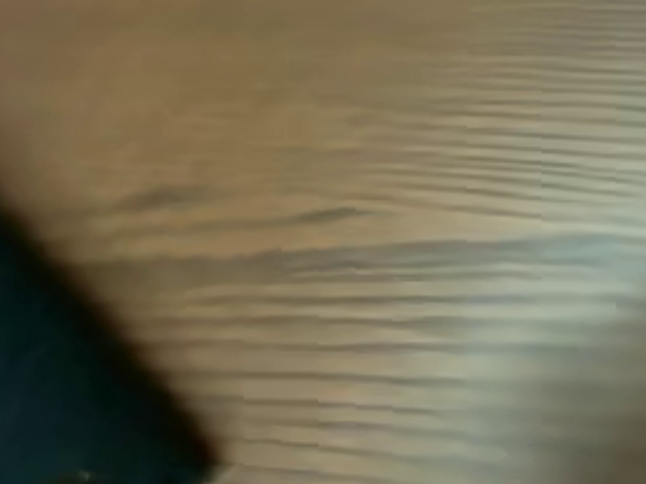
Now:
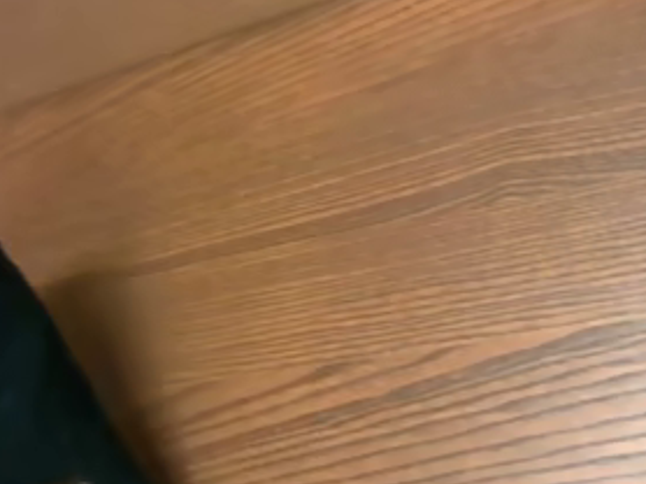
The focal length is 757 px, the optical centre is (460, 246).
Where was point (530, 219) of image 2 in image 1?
[524, 31]
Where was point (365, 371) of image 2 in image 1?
[214, 216]
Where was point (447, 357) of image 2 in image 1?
[344, 224]
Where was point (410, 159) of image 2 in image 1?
out of view
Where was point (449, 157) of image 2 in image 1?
out of view
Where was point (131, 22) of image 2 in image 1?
out of view
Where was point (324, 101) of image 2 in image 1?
out of view
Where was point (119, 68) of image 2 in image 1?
out of view
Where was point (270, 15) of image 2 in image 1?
out of view
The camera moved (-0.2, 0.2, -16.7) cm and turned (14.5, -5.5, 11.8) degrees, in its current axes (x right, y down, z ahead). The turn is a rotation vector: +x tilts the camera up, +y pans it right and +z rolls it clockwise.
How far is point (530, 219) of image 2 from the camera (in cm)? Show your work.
In image 1: (524, 31)
Lens distortion: small
With the camera's turn undone = (524, 31) rotated by (-14.5, 5.5, -11.8) degrees = (569, 210)
Shift in x = 569 − 530 = 39 px
Pixels from centre = 569 − 460 = 109 px
Depth = (focal length × move right − pixels from centre × move ahead) ÷ shift = (757 × (-0.2) − 109 × (-16.7)) ÷ 39 = (-151.4 − (-1820.3)) ÷ 39 = 1668.9 ÷ 39 = 42.8 cm
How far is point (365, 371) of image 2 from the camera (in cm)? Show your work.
In image 1: (214, 216)
Lens distortion: small
With the camera's turn undone = (214, 216) rotated by (-14.5, 5.5, -11.8) degrees = (305, 452)
Shift in y = 452 − 371 = 81 px
Pixels from centre = 452 − 246 = 206 px
Depth = (focal length × move down − pixels from centre × move ahead) ÷ shift = (757 × 0.2 − 206 × (-16.7)) ÷ 81 = (151.4 − (-3440.2)) ÷ 81 = 3591.6 ÷ 81 = 44.3 cm
